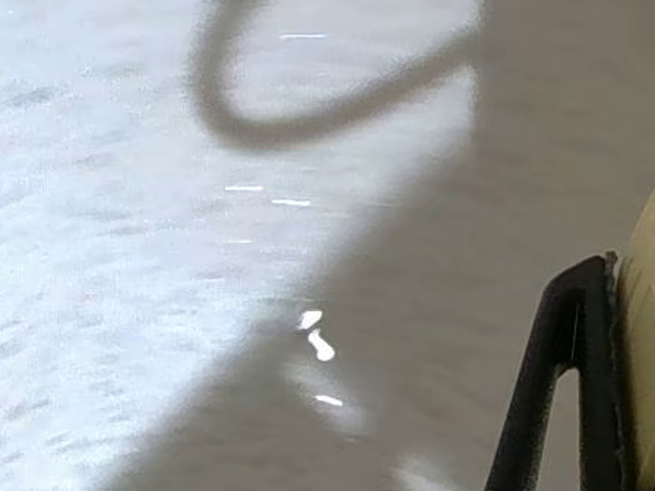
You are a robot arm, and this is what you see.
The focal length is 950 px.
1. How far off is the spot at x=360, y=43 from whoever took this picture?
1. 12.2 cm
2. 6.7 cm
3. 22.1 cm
3. 22.1 cm
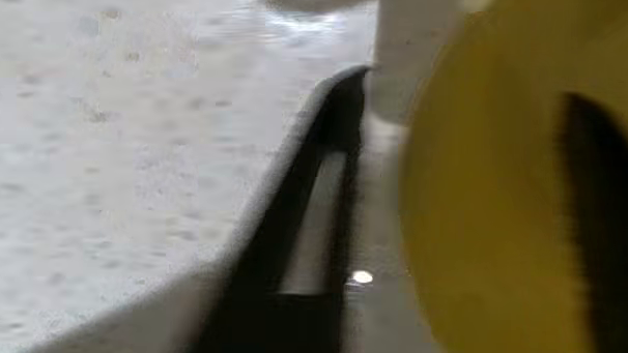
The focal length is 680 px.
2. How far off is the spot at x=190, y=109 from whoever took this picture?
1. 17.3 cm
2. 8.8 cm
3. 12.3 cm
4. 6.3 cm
1. 17.3 cm
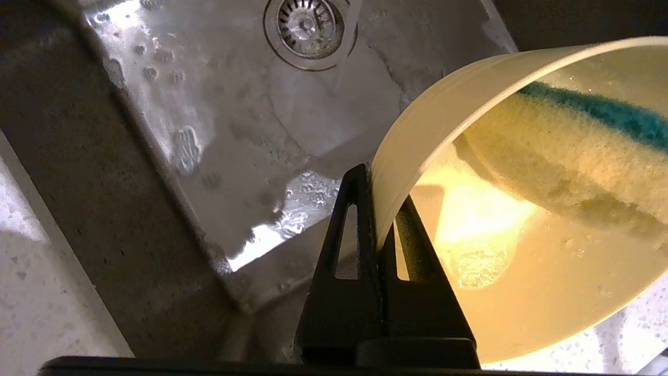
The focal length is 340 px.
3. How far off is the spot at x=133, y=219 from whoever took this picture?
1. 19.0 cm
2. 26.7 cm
2. 26.7 cm
